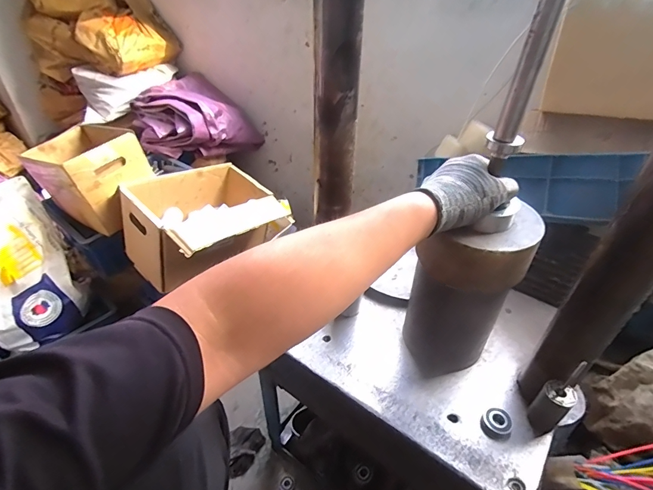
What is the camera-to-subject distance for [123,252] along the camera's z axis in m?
1.00

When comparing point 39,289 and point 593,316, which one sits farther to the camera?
point 39,289

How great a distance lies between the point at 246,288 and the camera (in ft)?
1.01

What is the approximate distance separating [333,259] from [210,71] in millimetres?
1472

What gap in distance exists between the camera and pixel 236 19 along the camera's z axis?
130.3 centimetres

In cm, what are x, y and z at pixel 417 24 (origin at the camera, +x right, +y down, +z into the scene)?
(23.2, -56.3, 96.1)

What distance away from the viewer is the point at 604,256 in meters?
0.41

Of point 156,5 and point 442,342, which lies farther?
point 156,5

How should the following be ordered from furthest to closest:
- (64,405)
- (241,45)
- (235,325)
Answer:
(241,45), (235,325), (64,405)

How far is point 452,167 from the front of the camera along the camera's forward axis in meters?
0.45

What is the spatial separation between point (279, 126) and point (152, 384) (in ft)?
4.31

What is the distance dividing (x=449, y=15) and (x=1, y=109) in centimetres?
183.5

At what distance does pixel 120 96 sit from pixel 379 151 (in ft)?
3.09

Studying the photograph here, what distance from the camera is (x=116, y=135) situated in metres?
0.92

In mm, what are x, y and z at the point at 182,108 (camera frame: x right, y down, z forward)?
(-461, -438, 1206)

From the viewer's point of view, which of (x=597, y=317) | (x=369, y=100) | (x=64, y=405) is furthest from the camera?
(x=369, y=100)

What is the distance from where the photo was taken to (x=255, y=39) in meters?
1.32

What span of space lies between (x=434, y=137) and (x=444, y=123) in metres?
0.05

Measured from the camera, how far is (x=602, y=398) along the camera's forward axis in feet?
2.08

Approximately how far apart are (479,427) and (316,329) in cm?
33.2

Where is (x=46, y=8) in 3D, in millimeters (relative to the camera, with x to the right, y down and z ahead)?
(-985, -830, 1323)

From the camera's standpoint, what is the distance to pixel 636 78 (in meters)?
0.63
